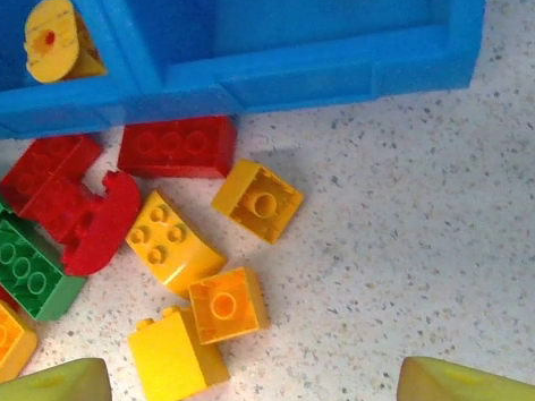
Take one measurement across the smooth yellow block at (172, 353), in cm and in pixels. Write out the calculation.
Real span ≈ 3.9 cm
Edges: (157, 320), (192, 395)
Span in pixels = √((192 - 157)² + (395 - 320)²) = 83 px
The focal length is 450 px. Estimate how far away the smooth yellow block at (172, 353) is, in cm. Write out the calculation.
Distance from the camera = focal length · real span / span in pixels = 450 · 3.9 / 83 = 21.1 cm
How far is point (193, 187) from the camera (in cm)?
26.3
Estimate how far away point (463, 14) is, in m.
0.17
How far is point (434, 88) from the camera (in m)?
0.20
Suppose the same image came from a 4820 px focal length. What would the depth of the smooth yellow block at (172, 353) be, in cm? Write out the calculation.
Distance from the camera = focal length · real span / span in pixels = 4820 · 3.9 / 83 = 226.5 cm
